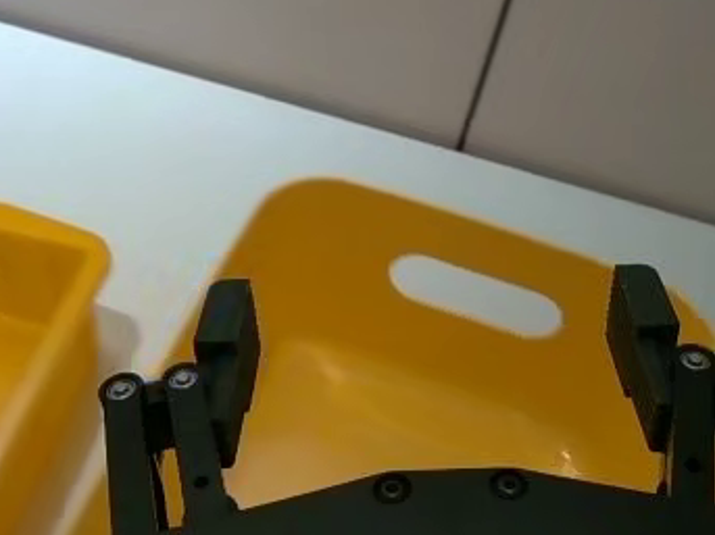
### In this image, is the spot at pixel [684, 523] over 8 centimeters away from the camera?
Yes

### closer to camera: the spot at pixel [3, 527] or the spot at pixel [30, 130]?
spot at pixel [3, 527]

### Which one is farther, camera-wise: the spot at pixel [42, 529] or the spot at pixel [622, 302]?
spot at pixel [42, 529]

